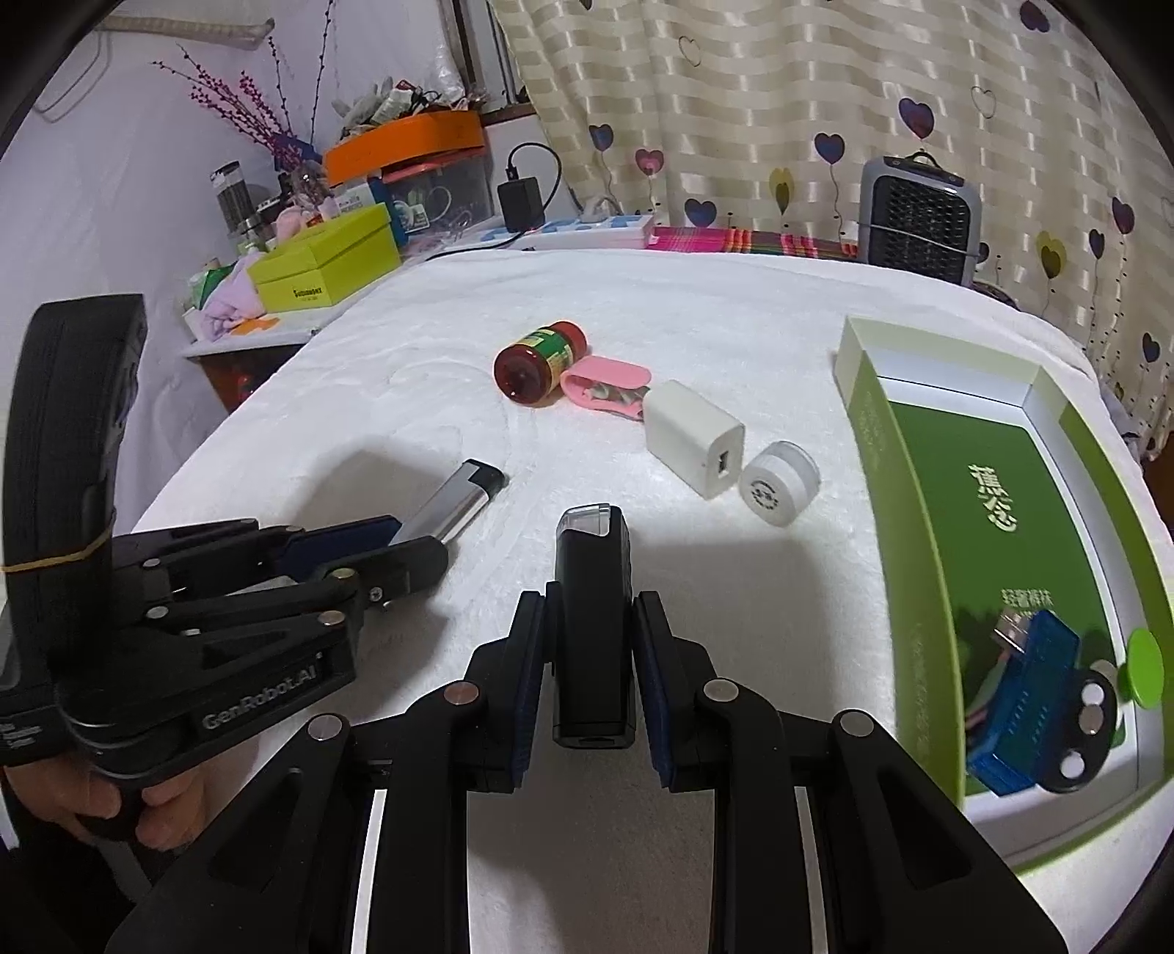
(1) With a depth crop keeping only points closer than some threshold, which of the red bottle at (540, 362) or the black lighter could be kept while the other is removed?
Solution: the black lighter
(2) If you push the open green box at (918, 558) toward the centre of the photo, on which side of it are you, right or left?
Solution: right
(3) Suppose someone stood far beyond both objects, looking straight back toward the camera. Which would be nearer to them, the red bottle at (540, 362) or the black lighter?
Solution: the red bottle
